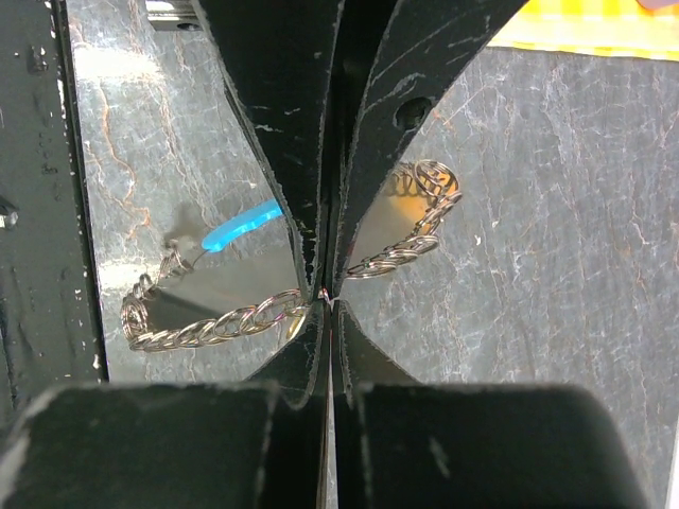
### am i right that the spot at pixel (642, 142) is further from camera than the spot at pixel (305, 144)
Yes

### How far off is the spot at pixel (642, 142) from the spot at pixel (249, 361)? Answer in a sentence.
That's roughly 0.496 metres.

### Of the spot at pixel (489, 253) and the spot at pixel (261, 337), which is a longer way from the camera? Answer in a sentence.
The spot at pixel (489, 253), it's more distant.

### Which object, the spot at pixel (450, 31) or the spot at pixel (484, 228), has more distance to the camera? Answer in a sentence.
I think the spot at pixel (484, 228).

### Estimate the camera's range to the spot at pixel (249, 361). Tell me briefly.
0.371 metres or so.

